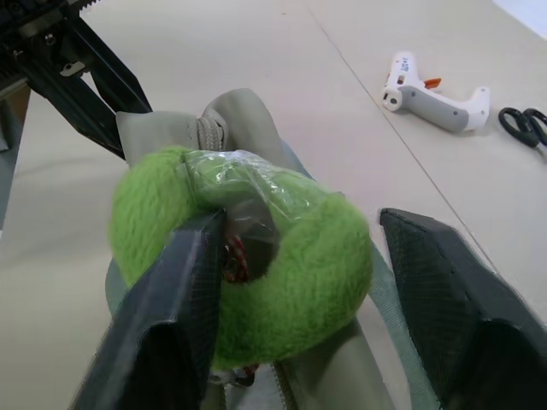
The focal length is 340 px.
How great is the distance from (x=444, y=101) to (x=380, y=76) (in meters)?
0.099

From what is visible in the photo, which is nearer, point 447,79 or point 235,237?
point 235,237

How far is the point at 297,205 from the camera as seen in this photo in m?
0.092

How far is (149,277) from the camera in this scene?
0.065 m

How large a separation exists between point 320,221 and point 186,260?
36mm

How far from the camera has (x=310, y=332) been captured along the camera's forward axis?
8.2 cm

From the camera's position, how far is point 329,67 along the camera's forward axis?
1.472 feet

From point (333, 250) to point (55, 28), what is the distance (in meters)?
0.153

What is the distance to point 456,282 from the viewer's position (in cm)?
6.4

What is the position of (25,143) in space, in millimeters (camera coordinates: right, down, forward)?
(-240, -60, 328)

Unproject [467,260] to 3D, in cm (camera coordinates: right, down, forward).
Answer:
(4.0, 1.1, 6.8)

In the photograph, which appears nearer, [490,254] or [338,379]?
[338,379]

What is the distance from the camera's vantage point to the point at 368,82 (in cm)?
43.2

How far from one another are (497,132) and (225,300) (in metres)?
0.416

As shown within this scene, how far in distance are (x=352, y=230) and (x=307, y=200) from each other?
0.015 metres

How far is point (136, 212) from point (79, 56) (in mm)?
104

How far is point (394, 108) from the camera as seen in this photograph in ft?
1.300

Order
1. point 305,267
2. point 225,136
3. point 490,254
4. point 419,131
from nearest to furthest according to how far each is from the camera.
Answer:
point 305,267
point 225,136
point 490,254
point 419,131

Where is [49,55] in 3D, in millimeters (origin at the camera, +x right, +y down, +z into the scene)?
(-97, -66, 147)

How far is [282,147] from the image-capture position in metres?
0.140

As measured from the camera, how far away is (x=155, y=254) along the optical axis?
0.292ft

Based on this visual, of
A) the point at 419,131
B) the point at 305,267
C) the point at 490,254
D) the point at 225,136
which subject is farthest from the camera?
the point at 419,131
